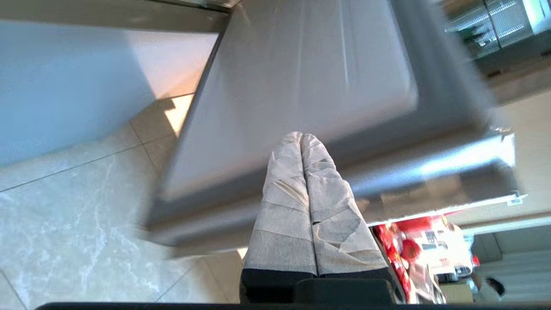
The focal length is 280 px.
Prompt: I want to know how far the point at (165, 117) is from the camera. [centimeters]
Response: 153.4 cm.

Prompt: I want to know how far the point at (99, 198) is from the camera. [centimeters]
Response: 112.8 cm.

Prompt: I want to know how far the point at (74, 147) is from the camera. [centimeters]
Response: 111.7 cm.

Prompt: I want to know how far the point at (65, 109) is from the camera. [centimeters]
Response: 70.5 cm.

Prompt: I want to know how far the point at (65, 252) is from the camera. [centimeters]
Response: 97.4 cm.

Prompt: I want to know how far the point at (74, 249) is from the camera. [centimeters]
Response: 99.6 cm.

